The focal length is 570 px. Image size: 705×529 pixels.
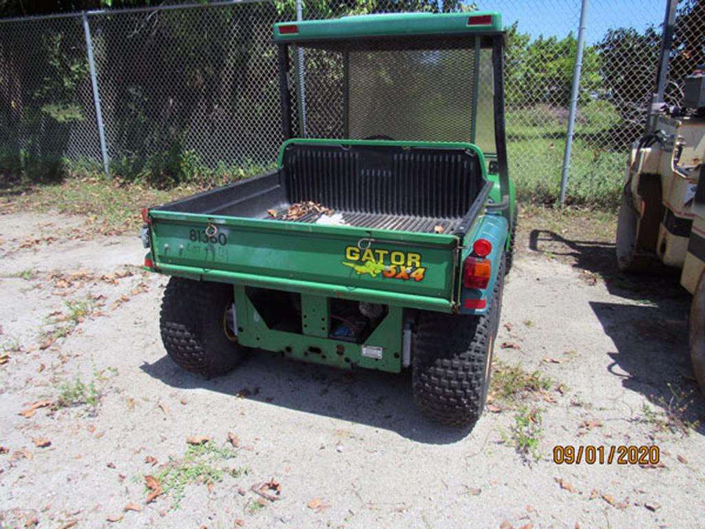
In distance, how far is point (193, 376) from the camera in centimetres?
363

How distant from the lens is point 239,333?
3467mm

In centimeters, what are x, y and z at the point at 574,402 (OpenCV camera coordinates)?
(130, 81, 333)

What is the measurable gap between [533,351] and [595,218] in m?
3.73

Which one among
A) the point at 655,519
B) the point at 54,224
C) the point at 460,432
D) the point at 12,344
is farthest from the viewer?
the point at 54,224

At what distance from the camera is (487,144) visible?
430 centimetres

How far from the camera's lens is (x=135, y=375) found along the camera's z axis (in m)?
3.64

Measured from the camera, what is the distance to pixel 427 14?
12.4ft

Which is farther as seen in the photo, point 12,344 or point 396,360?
point 12,344

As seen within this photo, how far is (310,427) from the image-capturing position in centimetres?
312

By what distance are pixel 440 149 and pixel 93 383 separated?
2777 mm

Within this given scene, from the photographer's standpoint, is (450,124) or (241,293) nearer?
(241,293)

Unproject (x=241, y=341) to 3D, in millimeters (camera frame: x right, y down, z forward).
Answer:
(-679, 476, 3484)

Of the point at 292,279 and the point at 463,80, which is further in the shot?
the point at 463,80

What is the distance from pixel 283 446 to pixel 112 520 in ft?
2.81

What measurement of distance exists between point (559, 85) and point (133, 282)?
5688mm

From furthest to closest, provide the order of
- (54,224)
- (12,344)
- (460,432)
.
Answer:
1. (54,224)
2. (12,344)
3. (460,432)

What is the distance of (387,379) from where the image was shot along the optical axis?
358 centimetres

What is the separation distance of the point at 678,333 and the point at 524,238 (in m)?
2.51

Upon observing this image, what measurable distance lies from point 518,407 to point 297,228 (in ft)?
5.43

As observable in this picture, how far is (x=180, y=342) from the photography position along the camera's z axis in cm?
336

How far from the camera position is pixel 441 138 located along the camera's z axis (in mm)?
4402

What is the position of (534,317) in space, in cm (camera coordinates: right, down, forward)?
(144, 42, 448)
